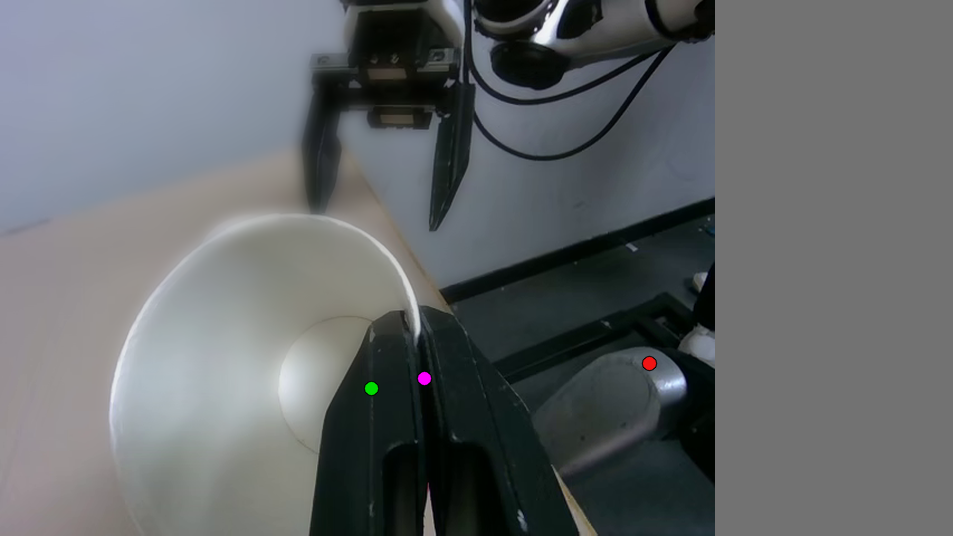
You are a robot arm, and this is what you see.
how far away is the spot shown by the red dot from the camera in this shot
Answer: 18.2 inches
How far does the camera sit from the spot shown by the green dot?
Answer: 2.6 inches
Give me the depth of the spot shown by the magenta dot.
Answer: 2.8 inches
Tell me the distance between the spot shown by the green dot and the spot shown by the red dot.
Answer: 20.0 inches
